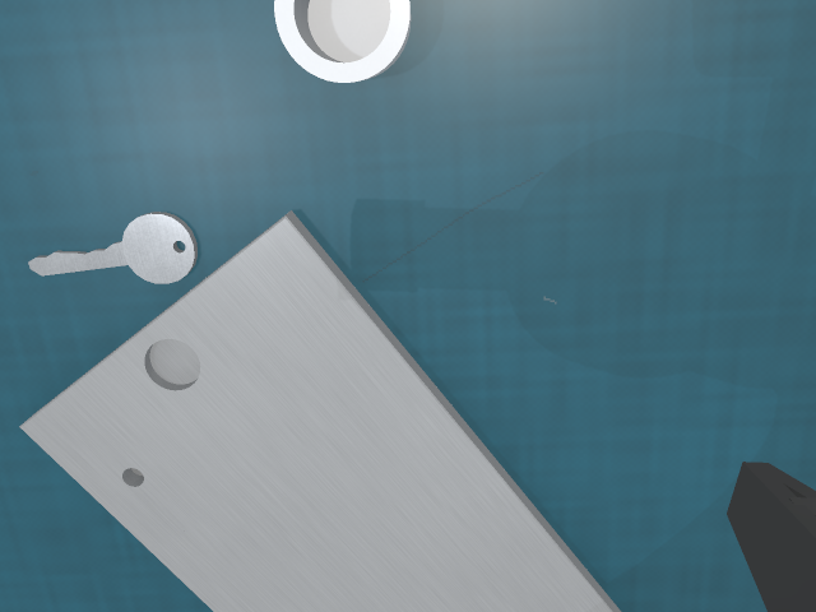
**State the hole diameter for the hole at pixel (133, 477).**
8 millimeters

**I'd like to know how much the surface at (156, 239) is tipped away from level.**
0°

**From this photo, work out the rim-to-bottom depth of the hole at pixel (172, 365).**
5 millimeters

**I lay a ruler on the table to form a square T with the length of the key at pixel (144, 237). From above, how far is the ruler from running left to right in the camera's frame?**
69°

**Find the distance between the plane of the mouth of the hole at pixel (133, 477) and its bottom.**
7 millimeters

